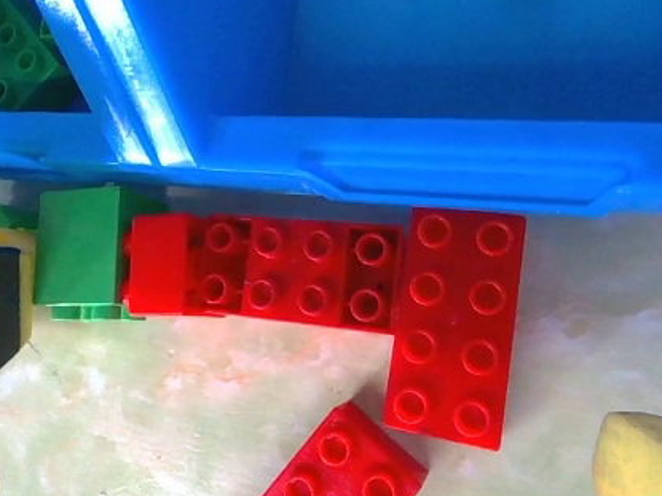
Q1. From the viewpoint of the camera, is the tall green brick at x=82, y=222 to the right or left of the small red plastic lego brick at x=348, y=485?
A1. left

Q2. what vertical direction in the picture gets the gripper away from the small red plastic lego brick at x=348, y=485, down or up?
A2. up

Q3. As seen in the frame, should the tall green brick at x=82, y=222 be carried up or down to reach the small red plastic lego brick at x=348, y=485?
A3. down

